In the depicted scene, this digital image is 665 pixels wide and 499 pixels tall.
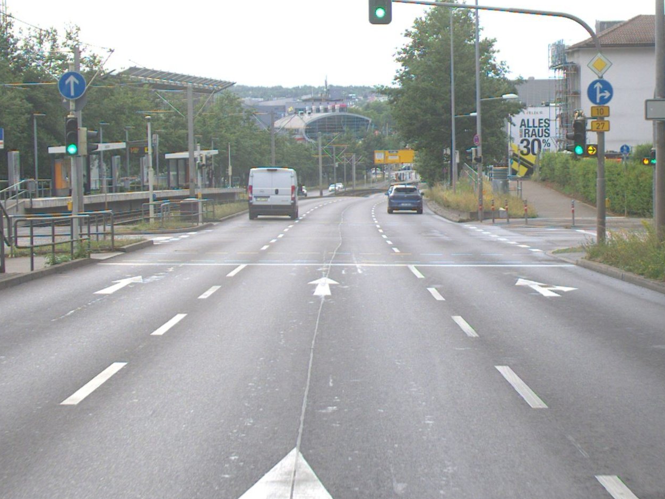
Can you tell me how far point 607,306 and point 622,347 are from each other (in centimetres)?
547

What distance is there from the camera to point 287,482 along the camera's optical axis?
929 centimetres

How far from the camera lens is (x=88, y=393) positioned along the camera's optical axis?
514 inches

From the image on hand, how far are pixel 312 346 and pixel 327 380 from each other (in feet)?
8.93

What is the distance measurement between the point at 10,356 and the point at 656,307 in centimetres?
946

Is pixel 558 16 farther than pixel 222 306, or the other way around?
pixel 558 16

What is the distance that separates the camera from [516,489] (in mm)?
9124

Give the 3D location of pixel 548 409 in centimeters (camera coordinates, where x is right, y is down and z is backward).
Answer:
(147, 108, -1240)

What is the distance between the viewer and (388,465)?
10.0 meters

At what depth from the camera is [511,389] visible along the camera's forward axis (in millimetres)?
13701

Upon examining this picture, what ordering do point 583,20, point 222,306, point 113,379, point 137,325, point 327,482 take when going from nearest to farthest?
point 327,482, point 113,379, point 137,325, point 222,306, point 583,20

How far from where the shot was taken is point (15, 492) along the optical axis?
29.1ft

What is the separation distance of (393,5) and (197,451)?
30.4 m

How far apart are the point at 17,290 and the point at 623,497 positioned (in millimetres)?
17228

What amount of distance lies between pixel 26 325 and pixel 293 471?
9710 mm

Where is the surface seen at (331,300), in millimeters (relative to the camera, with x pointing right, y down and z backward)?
(-6, 643, -23333)

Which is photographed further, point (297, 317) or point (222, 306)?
point (222, 306)

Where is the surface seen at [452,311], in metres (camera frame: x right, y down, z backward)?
(1.42, 0.74, -21.48)

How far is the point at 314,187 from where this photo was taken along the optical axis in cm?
7754

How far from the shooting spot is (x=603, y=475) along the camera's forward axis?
961 centimetres

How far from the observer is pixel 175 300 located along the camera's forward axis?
22.9 meters

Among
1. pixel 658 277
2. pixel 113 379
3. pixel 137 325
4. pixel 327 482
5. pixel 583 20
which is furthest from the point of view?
pixel 583 20
